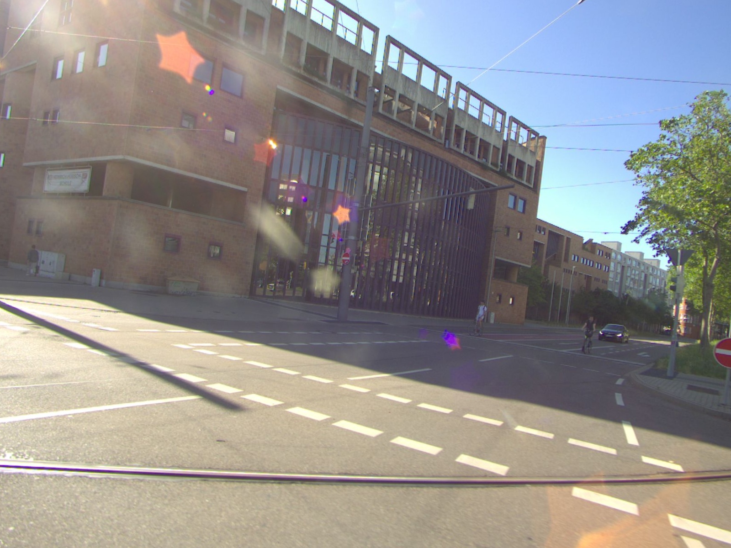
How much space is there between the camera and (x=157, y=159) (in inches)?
959

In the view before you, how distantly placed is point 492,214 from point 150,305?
3365cm

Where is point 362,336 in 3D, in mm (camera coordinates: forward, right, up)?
(16537, -120, -2212)

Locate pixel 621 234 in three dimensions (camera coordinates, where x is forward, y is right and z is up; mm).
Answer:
(34127, 19584, 2950)

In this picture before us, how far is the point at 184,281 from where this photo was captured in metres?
24.2

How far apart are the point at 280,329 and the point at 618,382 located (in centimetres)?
1050

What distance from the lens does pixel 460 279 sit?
37.0m

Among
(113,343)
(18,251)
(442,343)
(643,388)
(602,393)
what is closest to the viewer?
(113,343)

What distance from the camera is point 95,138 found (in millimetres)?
25088

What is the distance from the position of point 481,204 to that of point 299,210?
18.0 meters

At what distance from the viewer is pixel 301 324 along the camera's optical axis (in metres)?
19.2

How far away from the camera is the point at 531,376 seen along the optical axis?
11.0 metres

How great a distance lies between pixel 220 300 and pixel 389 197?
13.4 metres

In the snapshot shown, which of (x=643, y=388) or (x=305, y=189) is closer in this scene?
(x=643, y=388)

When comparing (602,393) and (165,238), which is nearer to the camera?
(602,393)

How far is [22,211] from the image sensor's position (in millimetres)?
29397

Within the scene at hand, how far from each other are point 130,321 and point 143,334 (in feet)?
10.4

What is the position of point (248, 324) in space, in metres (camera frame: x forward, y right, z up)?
(16.86, -4.34, -1.80)

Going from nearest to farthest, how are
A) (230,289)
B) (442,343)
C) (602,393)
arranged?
(602,393) < (442,343) < (230,289)

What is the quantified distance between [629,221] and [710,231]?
9647 mm

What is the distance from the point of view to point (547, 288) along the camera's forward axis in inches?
2994

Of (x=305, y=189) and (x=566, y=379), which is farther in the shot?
(x=305, y=189)

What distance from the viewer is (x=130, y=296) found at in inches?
844
